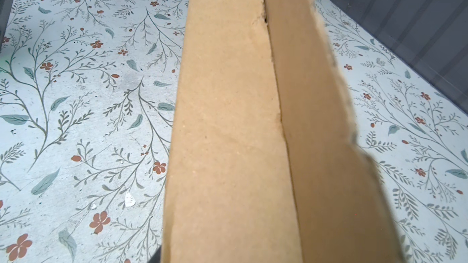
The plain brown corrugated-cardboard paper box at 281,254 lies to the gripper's right.
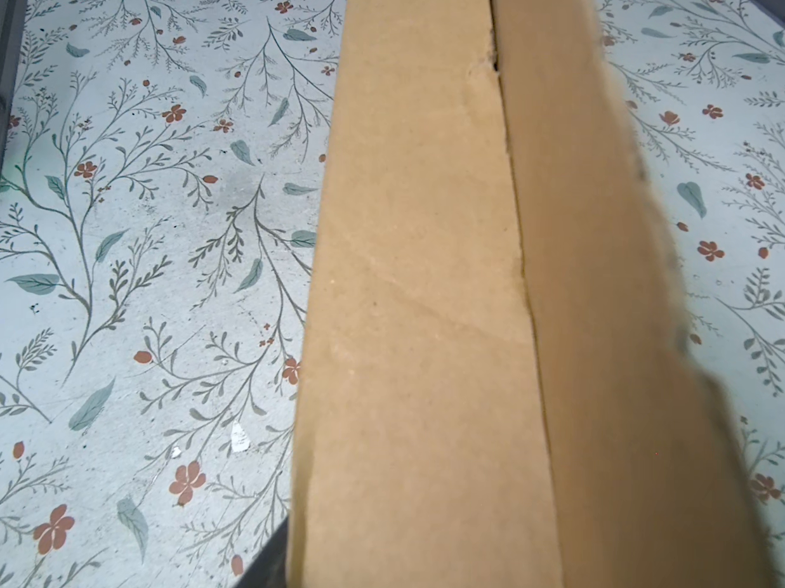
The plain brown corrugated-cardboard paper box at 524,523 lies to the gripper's right.
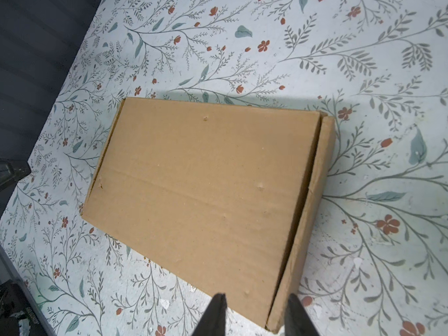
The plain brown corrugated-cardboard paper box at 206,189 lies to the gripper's left.
